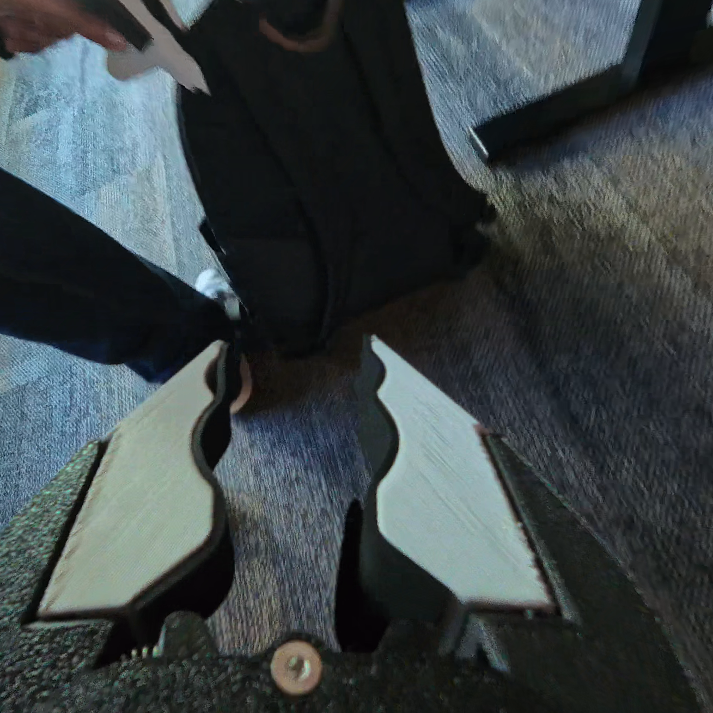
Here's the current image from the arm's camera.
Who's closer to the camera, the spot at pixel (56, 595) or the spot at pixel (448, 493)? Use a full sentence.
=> The spot at pixel (56, 595) and the spot at pixel (448, 493) differ in depth, and the closer of them is the spot at pixel (56, 595).
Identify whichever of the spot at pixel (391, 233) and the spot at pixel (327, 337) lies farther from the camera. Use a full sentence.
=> Of the pair the spot at pixel (391, 233) and the spot at pixel (327, 337), the one farther out is the spot at pixel (327, 337).
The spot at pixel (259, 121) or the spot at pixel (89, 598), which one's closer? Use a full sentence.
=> Between the spot at pixel (89, 598) and the spot at pixel (259, 121), the one closer to the camera is the spot at pixel (89, 598).
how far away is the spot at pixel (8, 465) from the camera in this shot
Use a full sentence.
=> Looking through the camera, the spot at pixel (8, 465) is about 73.6cm away.
